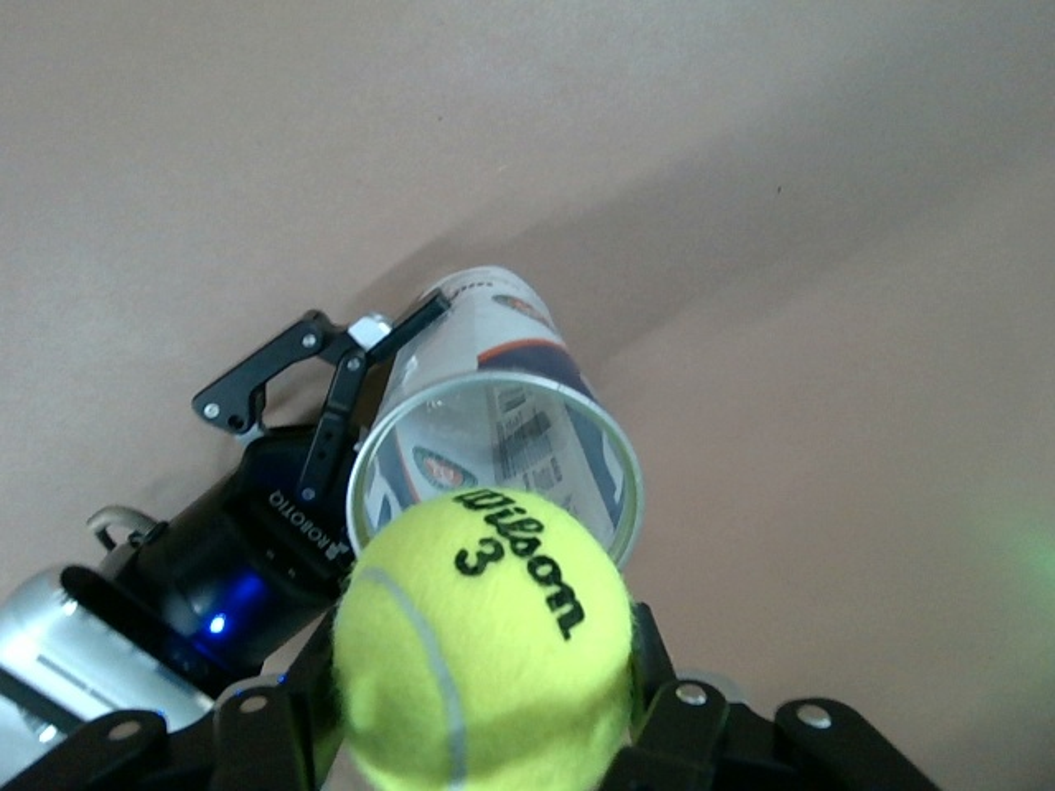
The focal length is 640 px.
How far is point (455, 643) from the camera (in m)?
0.11
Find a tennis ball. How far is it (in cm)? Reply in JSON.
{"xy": [485, 622], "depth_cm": 11.5}
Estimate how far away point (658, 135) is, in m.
0.33
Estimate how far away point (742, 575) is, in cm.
42.5
